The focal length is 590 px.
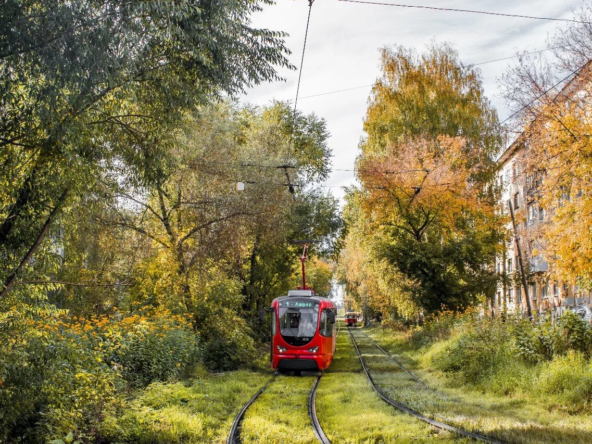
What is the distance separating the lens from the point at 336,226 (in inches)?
1493

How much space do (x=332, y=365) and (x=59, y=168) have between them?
57.4ft

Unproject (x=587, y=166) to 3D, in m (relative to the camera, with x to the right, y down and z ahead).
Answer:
(7.71, -1.47, 15.55)

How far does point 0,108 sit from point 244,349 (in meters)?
14.8

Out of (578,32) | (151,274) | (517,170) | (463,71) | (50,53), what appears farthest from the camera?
(463,71)

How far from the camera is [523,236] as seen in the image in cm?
3401

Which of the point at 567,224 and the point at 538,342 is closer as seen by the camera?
the point at 538,342

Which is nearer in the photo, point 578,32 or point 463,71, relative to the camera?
point 578,32

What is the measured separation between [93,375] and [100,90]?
4379 millimetres

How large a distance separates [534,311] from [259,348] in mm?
15526

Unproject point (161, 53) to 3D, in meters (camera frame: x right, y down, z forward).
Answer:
(-2.06, -2.58, 9.15)

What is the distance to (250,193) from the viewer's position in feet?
76.0

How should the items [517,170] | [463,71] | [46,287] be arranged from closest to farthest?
[46,287]
[517,170]
[463,71]

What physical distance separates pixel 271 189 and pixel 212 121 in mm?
3581

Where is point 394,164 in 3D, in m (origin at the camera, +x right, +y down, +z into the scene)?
(5.00, -2.92, 29.93)

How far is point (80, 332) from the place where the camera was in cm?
1076

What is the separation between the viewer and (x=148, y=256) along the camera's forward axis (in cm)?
2017

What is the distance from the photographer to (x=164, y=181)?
10.8 metres

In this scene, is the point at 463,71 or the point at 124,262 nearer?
the point at 124,262

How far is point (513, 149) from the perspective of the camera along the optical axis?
69.2 ft

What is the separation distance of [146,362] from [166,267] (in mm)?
6416

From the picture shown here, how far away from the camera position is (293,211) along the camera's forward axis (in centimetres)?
3392

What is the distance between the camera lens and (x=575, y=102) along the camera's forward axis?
53.7 feet
